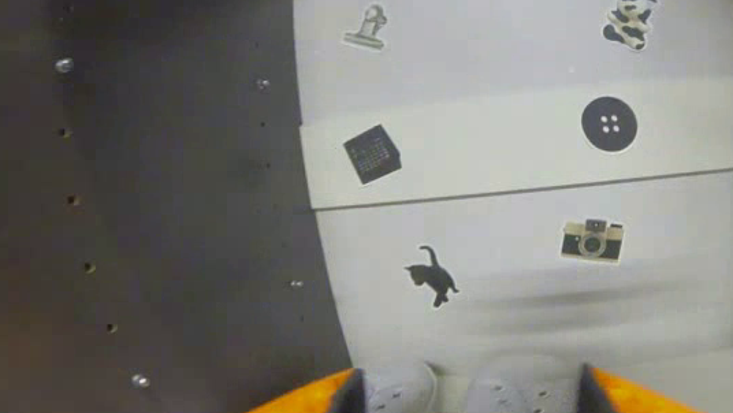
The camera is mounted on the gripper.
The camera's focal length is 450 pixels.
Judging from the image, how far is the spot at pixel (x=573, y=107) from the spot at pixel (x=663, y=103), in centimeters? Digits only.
6.5

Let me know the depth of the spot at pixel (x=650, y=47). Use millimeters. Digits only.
241

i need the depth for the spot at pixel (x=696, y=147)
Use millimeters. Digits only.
239

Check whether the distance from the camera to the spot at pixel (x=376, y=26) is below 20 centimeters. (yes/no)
No

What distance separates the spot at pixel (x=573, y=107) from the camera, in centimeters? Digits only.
26.9

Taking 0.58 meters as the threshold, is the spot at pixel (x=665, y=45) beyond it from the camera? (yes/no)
No

